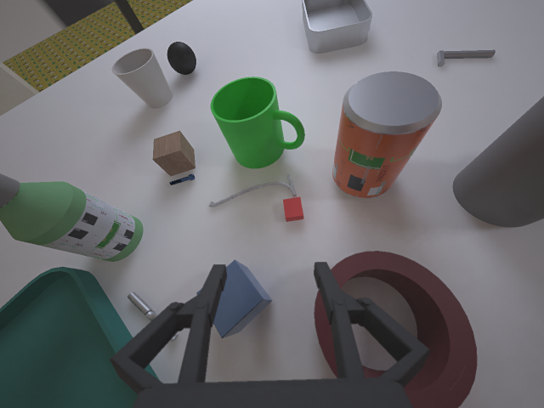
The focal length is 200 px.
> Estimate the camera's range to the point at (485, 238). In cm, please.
about 20.3 cm
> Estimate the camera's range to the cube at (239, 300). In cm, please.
about 17.4 cm
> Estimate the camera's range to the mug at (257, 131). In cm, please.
about 23.5 cm
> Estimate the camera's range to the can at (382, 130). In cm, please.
about 15.3 cm
